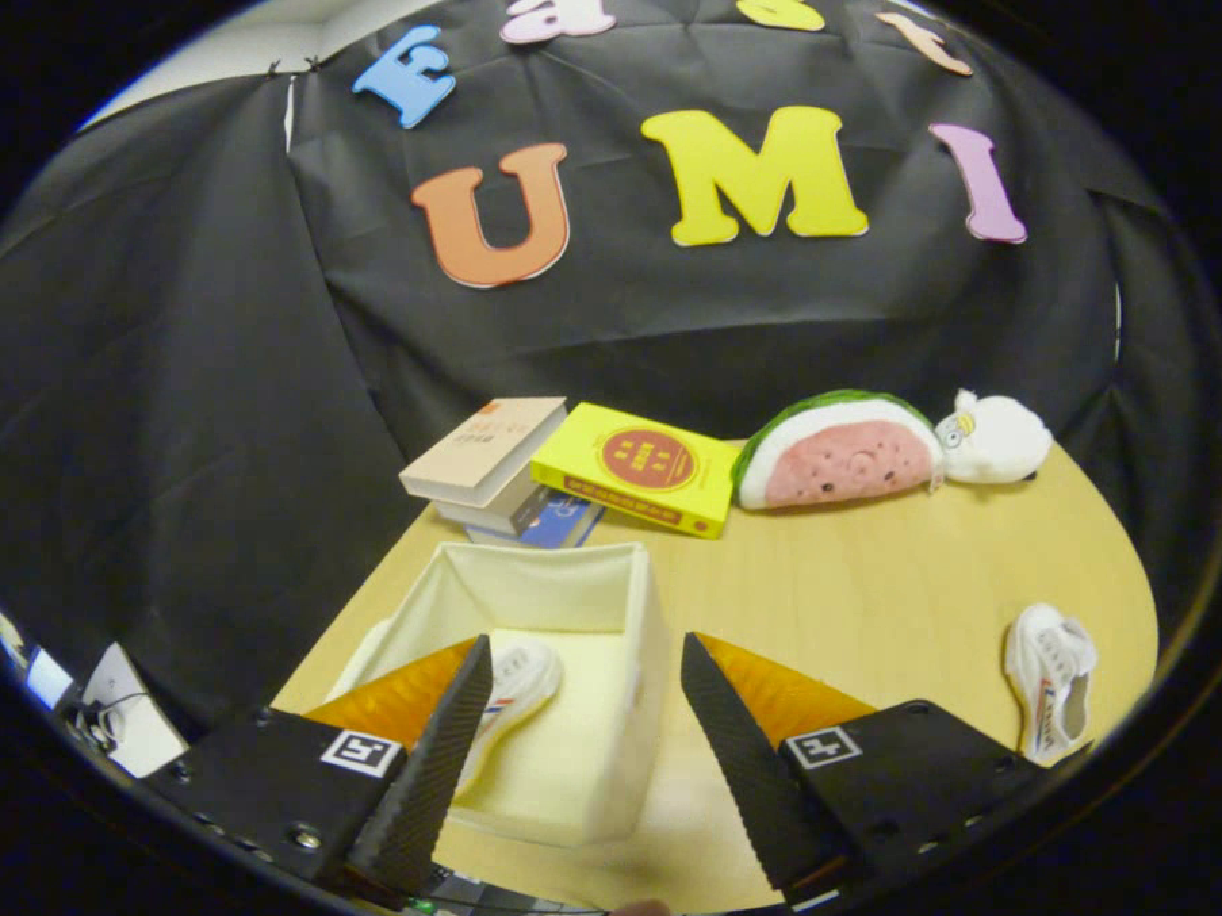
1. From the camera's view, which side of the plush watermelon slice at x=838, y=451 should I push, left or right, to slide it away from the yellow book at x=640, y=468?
left
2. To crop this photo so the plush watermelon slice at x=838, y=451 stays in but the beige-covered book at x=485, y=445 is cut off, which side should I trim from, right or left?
left
